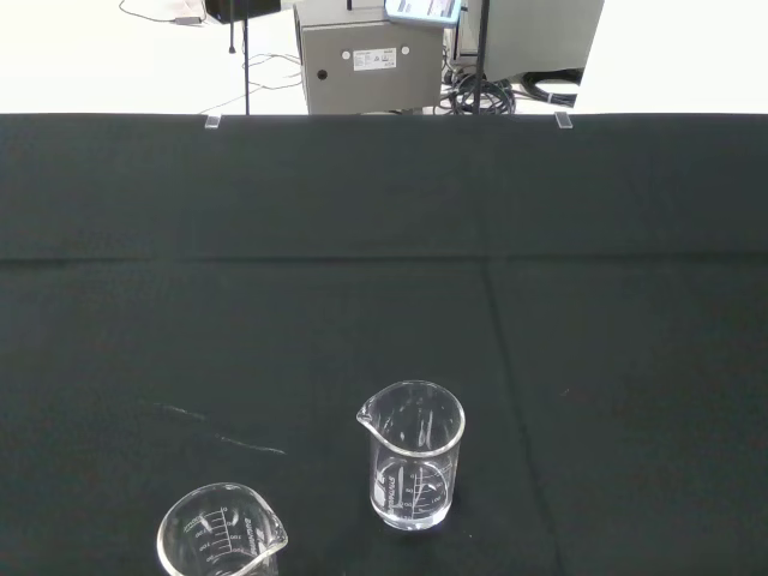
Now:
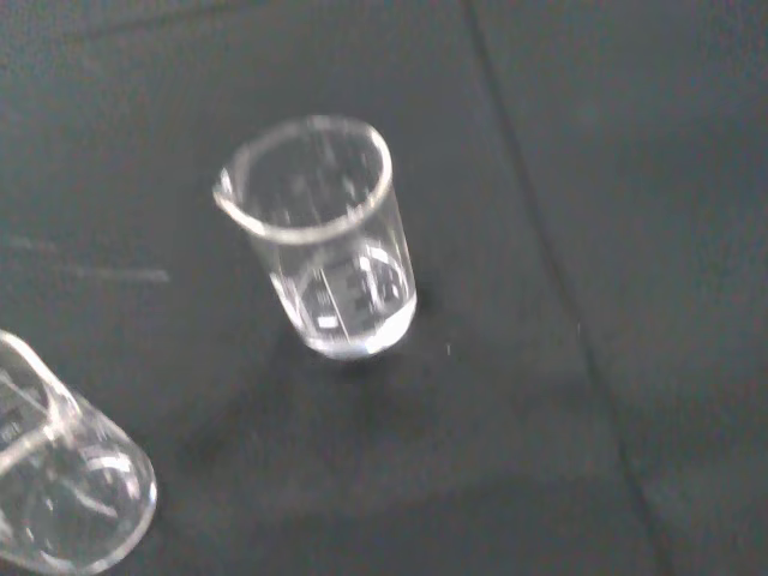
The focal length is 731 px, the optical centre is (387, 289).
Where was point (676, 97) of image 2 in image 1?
[621, 395]
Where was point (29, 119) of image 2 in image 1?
[182, 315]
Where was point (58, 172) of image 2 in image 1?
[204, 360]
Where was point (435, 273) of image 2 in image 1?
[464, 483]
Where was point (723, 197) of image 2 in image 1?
[645, 468]
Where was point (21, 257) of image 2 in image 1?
[179, 418]
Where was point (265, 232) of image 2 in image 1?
[390, 446]
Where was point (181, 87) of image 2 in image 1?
[294, 314]
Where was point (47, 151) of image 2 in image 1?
[196, 343]
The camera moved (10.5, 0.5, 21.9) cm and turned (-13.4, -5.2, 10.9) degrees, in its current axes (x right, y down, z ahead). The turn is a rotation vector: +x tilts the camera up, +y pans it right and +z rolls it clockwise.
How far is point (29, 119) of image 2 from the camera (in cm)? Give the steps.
In image 1: (182, 315)
Lens distortion: small
Without the rotation = (182, 315) rotated by (13.4, 5.2, -10.9) degrees = (242, 177)
Shift in x = 242 - 29 = 213 px
Pixels from centre = 242 - 387 = -145 px
Depth = (focal length * move right - pixels from centre * move ahead) / shift = (731 * 10.5 - (-145) * 21.9) / 213 = (7675.5 - (-3175.5)) / 213 = 10851 / 213 = 50.9 cm
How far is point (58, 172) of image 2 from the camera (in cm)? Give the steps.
In image 1: (204, 360)
Lens distortion: small
Without the rotation = (204, 360) rotated by (13.4, 5.2, -10.9) degrees = (273, 216)
Shift in x = 273 - 58 = 215 px
Pixels from centre = 273 - 387 = -114 px
Depth = (focal length * move right - pixels from centre * move ahead) / shift = (731 * 10.5 - (-114) * 21.9) / 215 = (7675.5 - (-2496.6)) / 215 = 10172.1 / 215 = 47.3 cm
